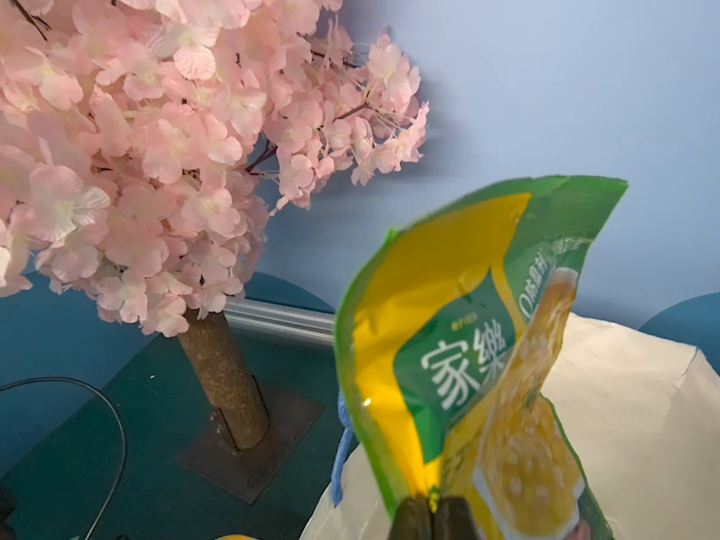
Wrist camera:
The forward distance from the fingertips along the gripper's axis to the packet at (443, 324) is 1.6 cm.
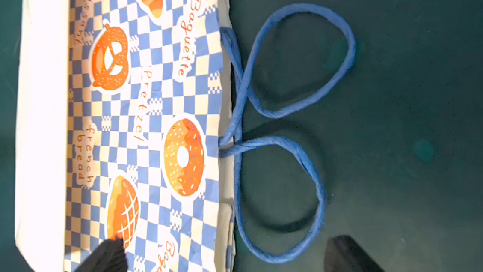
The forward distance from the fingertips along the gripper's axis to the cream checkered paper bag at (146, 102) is 12.9 cm.
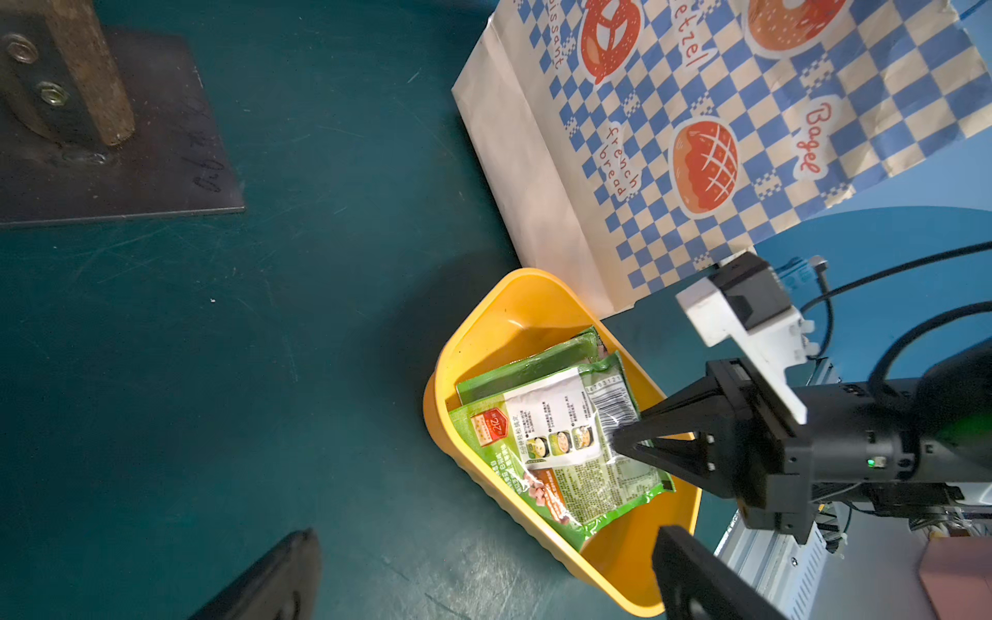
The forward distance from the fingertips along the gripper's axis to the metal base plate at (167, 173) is 18.7 cm.
